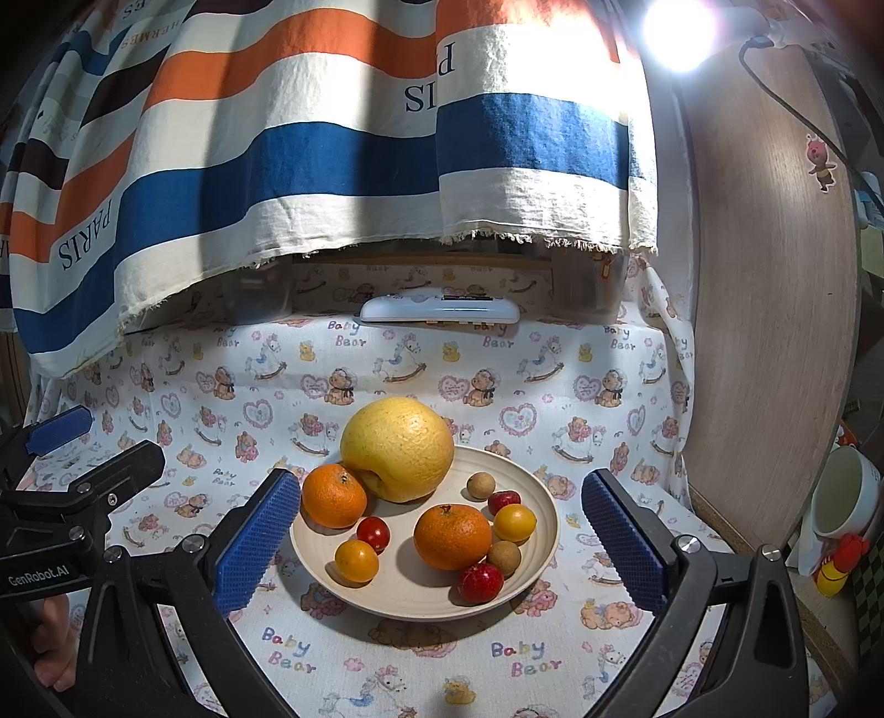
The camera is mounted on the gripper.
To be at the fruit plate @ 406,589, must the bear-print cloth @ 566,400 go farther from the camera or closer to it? closer
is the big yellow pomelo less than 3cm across nope
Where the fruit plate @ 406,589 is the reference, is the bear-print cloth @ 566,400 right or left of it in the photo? right
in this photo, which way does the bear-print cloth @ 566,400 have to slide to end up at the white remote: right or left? left
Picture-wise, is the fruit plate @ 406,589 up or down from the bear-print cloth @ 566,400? down
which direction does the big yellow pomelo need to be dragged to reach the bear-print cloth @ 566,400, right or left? right
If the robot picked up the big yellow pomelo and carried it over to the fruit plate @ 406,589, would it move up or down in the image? down
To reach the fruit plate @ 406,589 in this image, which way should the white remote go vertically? down
